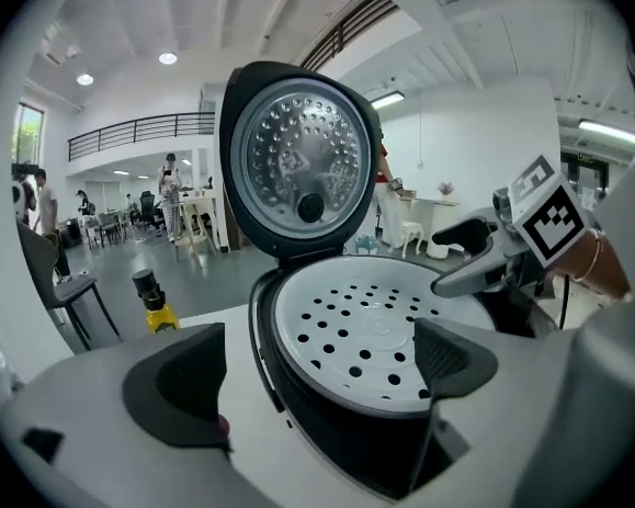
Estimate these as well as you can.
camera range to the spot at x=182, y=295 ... 1.2 m.
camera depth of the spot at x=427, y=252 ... 2.0 m.
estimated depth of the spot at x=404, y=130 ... 2.1 m.
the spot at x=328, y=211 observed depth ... 0.3 m.
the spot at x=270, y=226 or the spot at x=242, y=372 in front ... The spot at x=270, y=226.
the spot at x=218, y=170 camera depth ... 1.7 m.
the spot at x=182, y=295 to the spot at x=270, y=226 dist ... 1.6 m.
